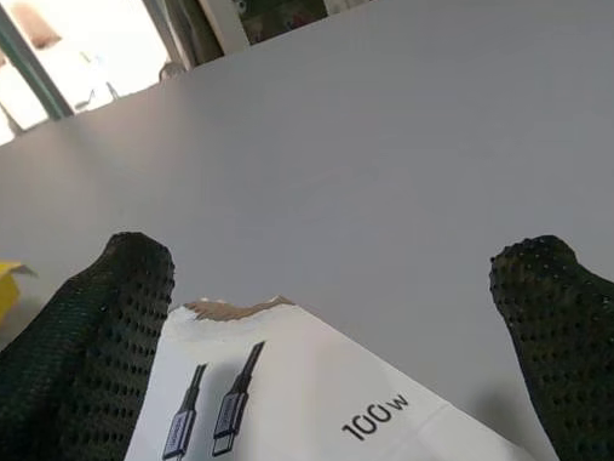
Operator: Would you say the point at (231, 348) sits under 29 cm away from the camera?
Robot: yes
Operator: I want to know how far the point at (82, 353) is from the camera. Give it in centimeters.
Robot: 6.4
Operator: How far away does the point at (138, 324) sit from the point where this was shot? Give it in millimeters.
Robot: 82
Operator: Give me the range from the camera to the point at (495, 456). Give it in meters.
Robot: 0.117
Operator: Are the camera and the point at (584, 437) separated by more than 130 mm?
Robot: no
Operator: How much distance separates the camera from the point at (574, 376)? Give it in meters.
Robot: 0.077
